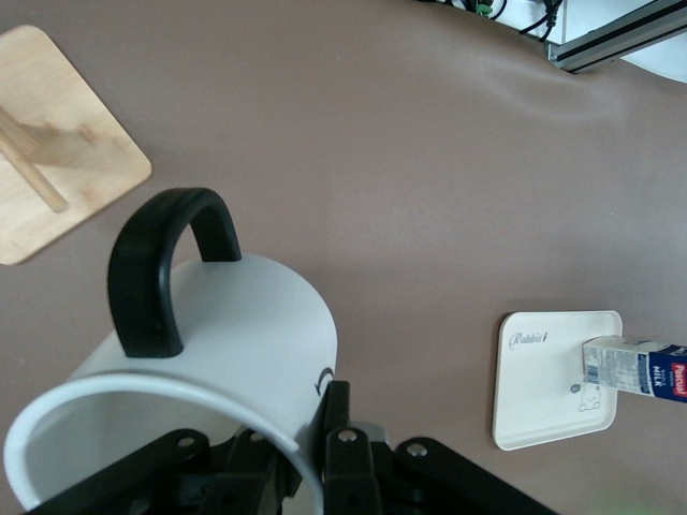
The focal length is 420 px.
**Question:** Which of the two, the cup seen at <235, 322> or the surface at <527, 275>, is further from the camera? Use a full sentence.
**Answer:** Seen from the camera, of the cup seen at <235, 322> and the surface at <527, 275> the further one is the surface at <527, 275>.

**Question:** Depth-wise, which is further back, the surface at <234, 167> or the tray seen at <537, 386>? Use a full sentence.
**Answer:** As for the surface at <234, 167> and the tray seen at <537, 386>, the farther away is the tray seen at <537, 386>.

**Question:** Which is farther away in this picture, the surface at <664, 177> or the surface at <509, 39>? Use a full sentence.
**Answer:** Of the two, the surface at <664, 177> and the surface at <509, 39>, the farther is the surface at <664, 177>.

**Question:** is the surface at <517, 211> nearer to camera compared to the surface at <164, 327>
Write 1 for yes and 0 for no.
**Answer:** 0

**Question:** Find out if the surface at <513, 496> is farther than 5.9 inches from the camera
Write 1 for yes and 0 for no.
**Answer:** 0

